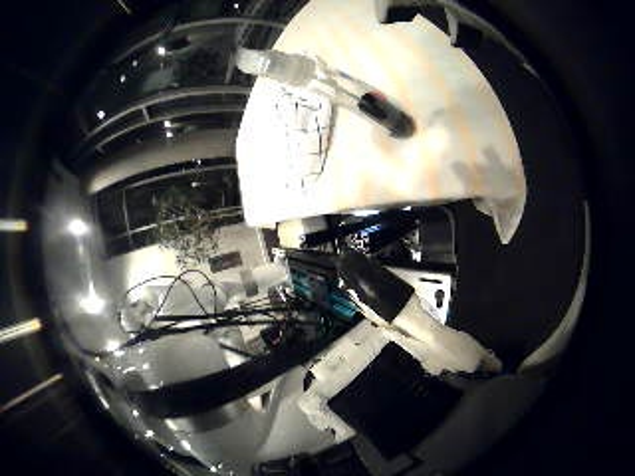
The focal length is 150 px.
The real-world distance between the cloth @ (302, 137) and the spot at (342, 189) is approximately fifteen centimetres.
Looking through the camera, the cloth @ (302, 137) is about thirty-one centimetres away.
The vector from the spot at (197, 139) to the spot at (292, 237) has a length of two hundred twenty centimetres.
The spot at (399, 244) and the spot at (447, 242) sit about eighteen centimetres from each other.
The Euclidean distance from the spot at (249, 141) to the spot at (350, 116) measures ninety-seven centimetres.
The spot at (447, 242) sits forty-one centimetres from the camera.
